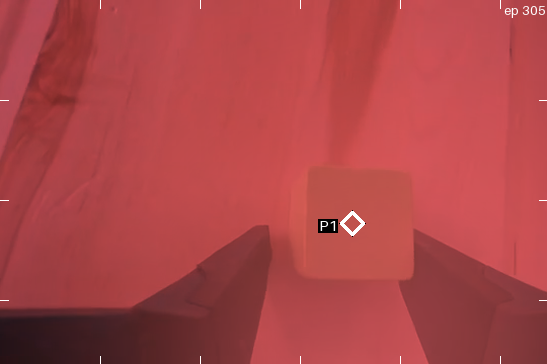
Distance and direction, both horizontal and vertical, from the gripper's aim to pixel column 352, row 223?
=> 0.1 in to the right, 0.7 in up
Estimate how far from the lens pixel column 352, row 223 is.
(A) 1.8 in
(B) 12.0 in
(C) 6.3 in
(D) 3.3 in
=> D
